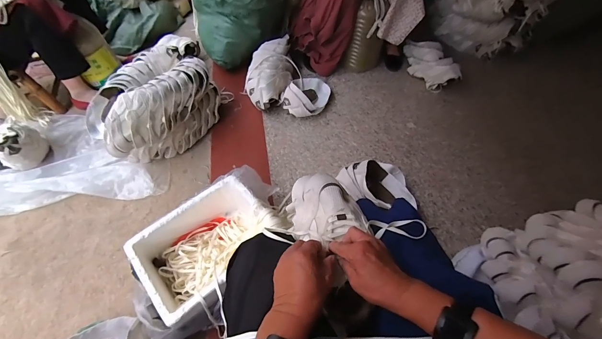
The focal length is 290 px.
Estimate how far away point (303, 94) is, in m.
1.198
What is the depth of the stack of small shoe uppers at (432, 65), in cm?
141.3
